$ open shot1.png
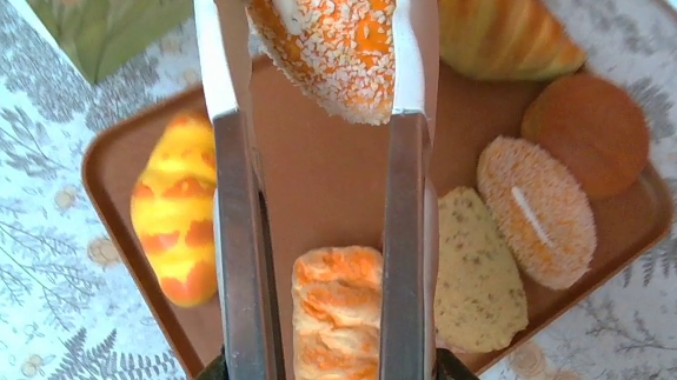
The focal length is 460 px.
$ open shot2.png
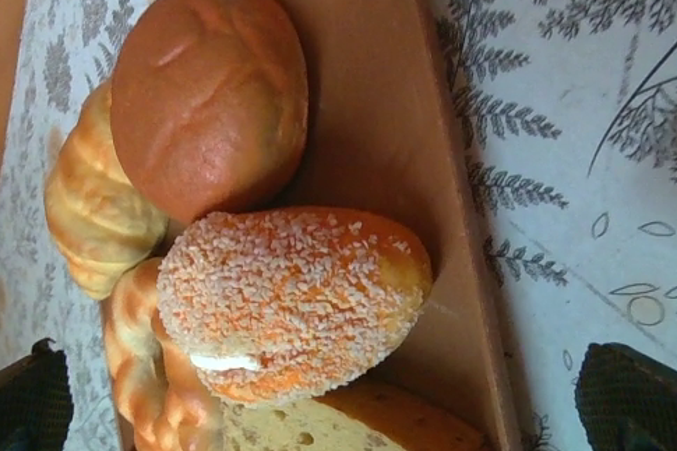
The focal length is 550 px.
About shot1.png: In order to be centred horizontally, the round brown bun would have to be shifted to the left.
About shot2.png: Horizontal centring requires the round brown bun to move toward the right.
